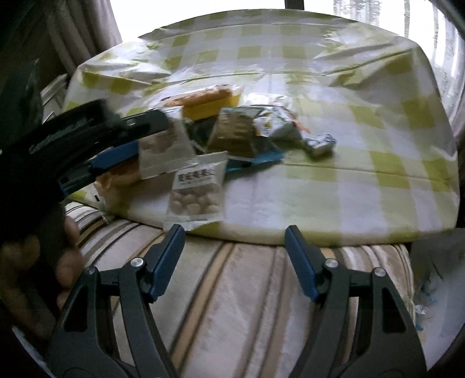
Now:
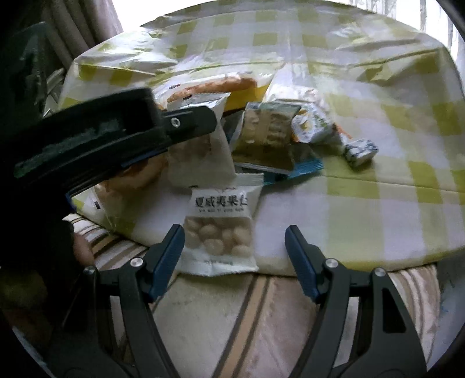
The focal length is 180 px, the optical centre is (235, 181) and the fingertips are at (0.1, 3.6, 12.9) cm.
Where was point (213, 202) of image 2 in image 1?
[190, 176]
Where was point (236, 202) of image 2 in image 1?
[206, 174]
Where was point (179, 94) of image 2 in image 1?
[169, 105]
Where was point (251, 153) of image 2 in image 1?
[222, 146]
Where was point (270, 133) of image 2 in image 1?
[236, 130]
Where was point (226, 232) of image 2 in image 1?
[201, 197]
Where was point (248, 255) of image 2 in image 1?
[217, 212]
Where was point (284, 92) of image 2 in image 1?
[257, 99]
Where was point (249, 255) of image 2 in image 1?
[218, 212]
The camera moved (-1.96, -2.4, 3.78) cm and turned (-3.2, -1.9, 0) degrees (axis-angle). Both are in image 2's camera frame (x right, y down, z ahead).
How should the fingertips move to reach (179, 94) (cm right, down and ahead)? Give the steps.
Match in image 1: (169, 105)
Lens distortion: too large to triangulate
Depth ≈ 16.2 cm
Right of the camera ≈ -5.7 cm
Down from the camera ≈ -8.9 cm
From the fingertips = (right, down, depth) − fingertips = (-5.7, -8.9, 16.2) − (0.1, 3.6, 12.9) = (-5.8, -12.5, 3.3) cm
Between the fingers? no
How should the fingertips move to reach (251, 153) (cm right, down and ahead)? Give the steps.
Match in image 1: (222, 146)
Lens distortion: small
Without the rotation = (222, 146) rotated by (3.2, 1.9, 0) degrees = (228, 136)
Shift in x = 228 − 251 = -23 px
Pixels from centre = 228 − 235 = -7 px
Depth = (focal length × move right − pixels from centre × move ahead) / shift = (180 × (-1.96) − (-7) × 3.78) / (-23) = (-352.8 − (-26.46)) / (-23) = -326.34 / (-23) = 14.2 cm
Right of the camera = (x − centre x) × depth / focal length = (251 − 235) × 14.2 / 180 = 1.3 cm
Down from the camera = (y − centre y) × depth / focal length = (153 − 181) × 14.2 / 180 = -2.2 cm
From the fingertips = (right, down, depth) − fingertips = (1.3, -2.2, 14.2) − (0.1, 3.6, 12.9) = (1.2, -5.8, 1.3) cm
Between the fingers? no
